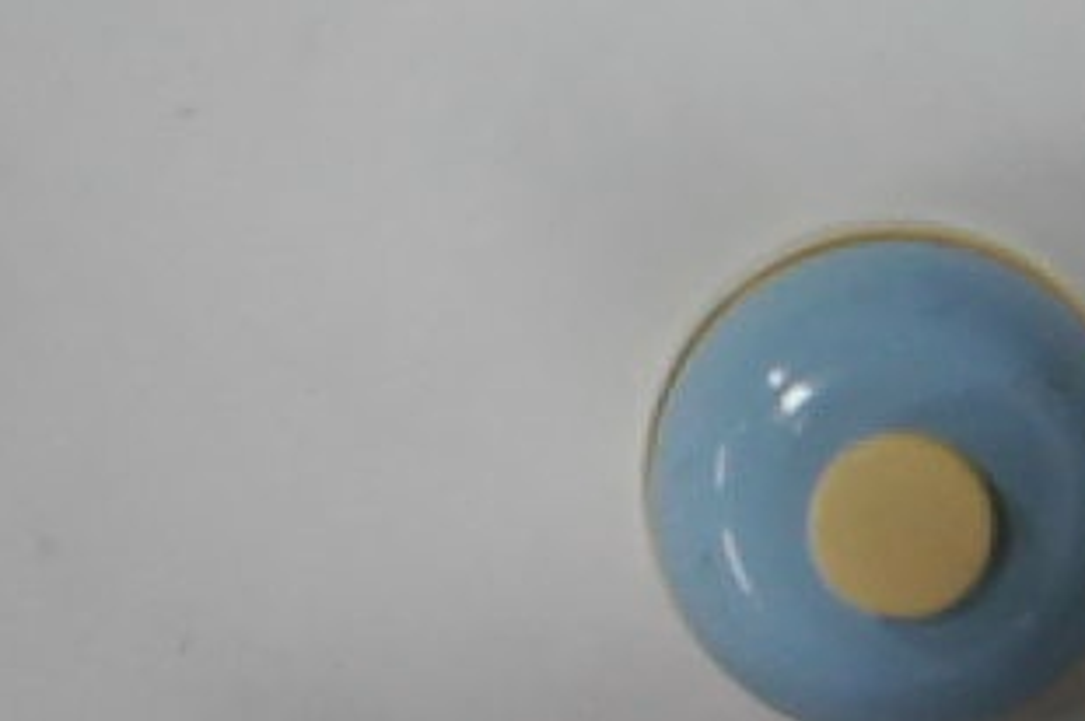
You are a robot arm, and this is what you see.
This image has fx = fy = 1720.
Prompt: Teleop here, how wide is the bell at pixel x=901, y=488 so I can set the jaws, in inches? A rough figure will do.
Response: 2 inches

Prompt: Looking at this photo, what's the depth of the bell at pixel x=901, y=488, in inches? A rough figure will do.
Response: 7 inches

